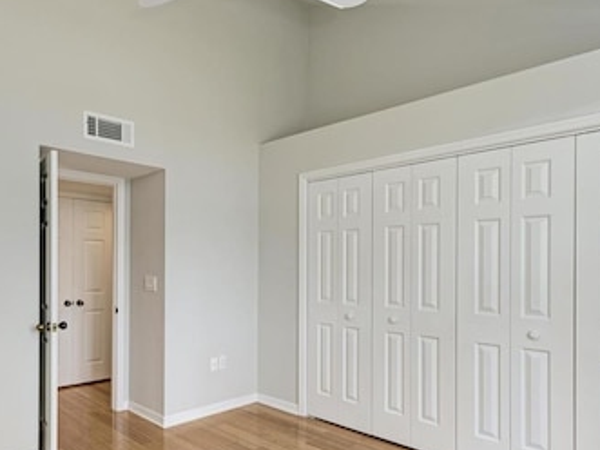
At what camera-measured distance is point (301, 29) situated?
4.94 metres

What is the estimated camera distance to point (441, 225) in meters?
3.26

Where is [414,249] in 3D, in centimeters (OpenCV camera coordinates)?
(76, 19, 336)

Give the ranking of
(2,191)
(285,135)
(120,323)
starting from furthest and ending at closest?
(285,135)
(120,323)
(2,191)

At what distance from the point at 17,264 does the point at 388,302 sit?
2594 mm

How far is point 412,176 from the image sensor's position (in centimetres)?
341

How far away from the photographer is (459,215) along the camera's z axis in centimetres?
319

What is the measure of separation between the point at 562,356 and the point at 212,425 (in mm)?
2434

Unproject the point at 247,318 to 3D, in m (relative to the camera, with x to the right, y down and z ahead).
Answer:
(-0.52, 0.88, 4.18)

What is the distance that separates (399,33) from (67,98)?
2864 mm

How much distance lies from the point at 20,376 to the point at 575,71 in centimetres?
372

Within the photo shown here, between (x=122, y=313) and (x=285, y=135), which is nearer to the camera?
(x=122, y=313)

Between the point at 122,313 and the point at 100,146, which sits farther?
the point at 122,313

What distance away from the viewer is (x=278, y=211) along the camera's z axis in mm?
4200

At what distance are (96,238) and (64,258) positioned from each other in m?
0.43

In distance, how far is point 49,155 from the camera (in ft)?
8.98

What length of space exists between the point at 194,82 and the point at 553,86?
2.51 m

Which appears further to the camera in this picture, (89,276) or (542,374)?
(89,276)

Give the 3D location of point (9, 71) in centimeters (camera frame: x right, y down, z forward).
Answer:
(-185, -97, 271)

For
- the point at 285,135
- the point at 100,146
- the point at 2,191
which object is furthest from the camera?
the point at 285,135

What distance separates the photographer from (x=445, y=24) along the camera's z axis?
4.11 meters

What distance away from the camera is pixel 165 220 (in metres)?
3.57

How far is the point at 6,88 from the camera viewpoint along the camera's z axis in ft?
8.78
